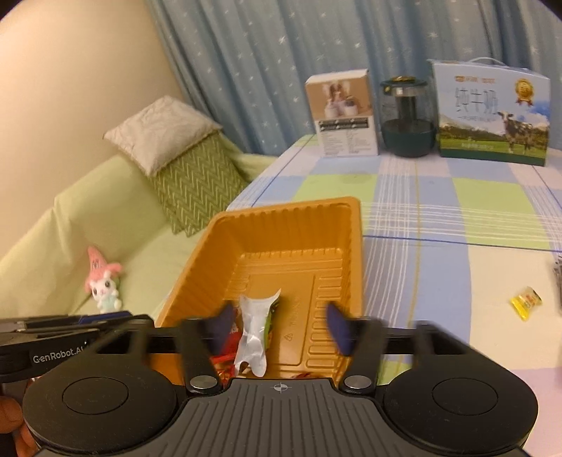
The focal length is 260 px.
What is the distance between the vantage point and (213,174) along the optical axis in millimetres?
1154

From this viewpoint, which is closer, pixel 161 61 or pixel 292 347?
pixel 292 347

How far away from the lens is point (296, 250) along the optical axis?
377 mm

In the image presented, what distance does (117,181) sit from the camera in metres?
1.030

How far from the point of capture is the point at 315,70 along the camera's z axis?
80.7cm

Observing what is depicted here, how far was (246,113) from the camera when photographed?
1280mm

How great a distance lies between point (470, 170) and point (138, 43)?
5.575 feet

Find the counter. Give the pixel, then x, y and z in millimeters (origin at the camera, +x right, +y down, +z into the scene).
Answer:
[439,225], at (229, -26, 329)

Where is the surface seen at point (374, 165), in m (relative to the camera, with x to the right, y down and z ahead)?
(0.195, -0.160, 0.502)

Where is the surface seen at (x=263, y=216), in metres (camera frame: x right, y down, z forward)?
(-0.023, -0.038, 0.366)

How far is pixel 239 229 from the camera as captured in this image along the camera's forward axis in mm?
386

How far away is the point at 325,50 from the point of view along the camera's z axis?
725 millimetres

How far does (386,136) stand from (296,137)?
0.713 m

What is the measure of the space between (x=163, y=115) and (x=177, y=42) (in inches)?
19.56

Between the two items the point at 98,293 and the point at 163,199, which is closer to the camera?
the point at 98,293

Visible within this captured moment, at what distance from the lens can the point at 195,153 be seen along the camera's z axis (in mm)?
1110

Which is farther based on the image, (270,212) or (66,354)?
(270,212)

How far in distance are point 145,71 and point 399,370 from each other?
1.702 metres
